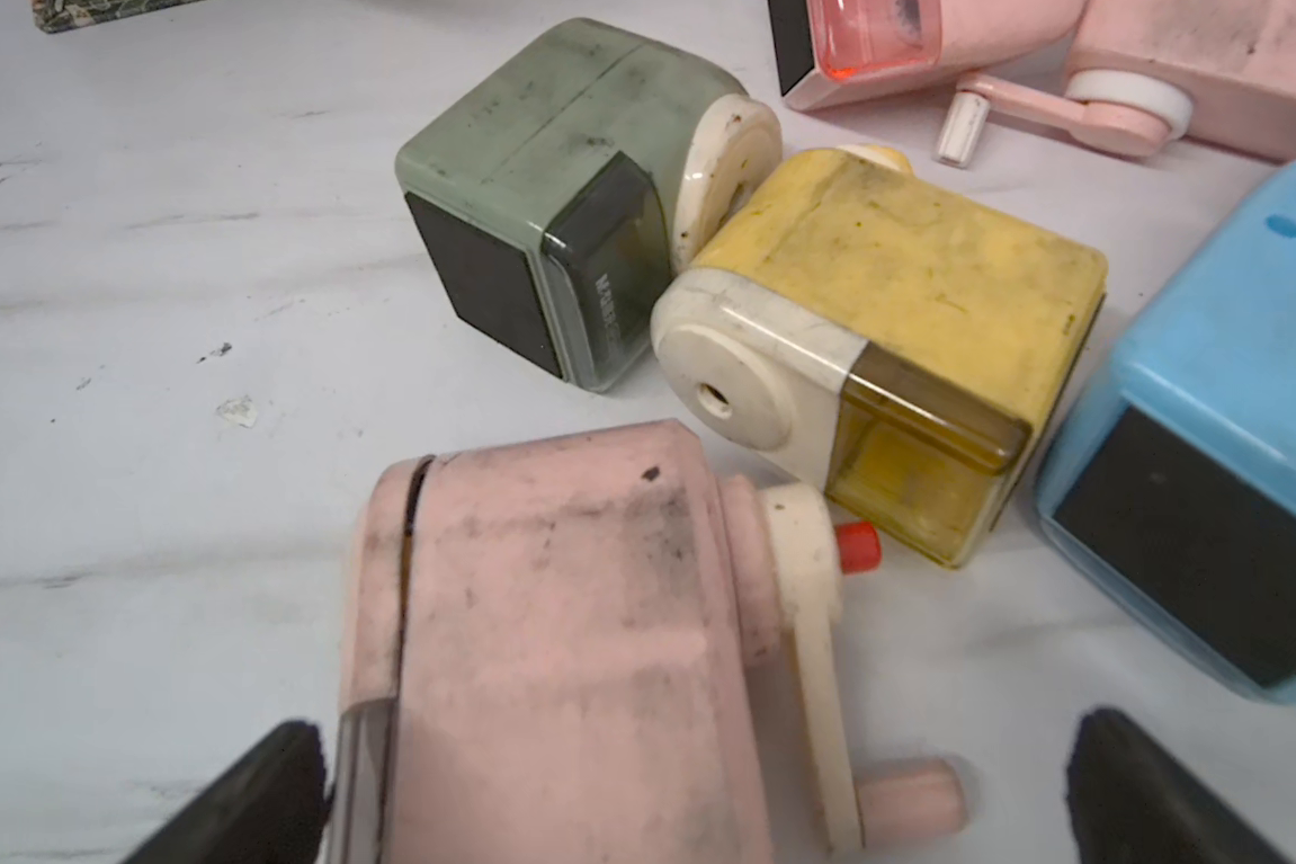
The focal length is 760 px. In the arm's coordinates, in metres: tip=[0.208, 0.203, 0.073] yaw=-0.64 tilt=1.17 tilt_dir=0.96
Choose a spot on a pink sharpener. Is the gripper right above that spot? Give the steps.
Pink sharpener: at (553, 704)
Where the gripper would land: (693, 787)
Error right in the picture ≈ -0.020 m
Error up in the picture ≈ 0.010 m
Picture right, in the arm's axes = (cos(yaw), sin(yaw)) = (cos(-0.64), sin(-0.64)) = (0.802, -0.597)
Picture up, in the arm's axes = (-sin(yaw), cos(yaw)) = (0.597, 0.802)
Move = error right × picture right + error up × picture up = -0.020 × (0.802, -0.597) + 0.010 × (0.597, 0.802) = (-0.010, 0.020) m
New position = tip + move = (0.208, 0.203) + (-0.010, 0.020) = (0.198, 0.223) m
Length of the move = √((-0.010)² + 0.020²) = 0.022 m
Lined up (within 0.02 m)? 0.022 ≥ 0.02, so no
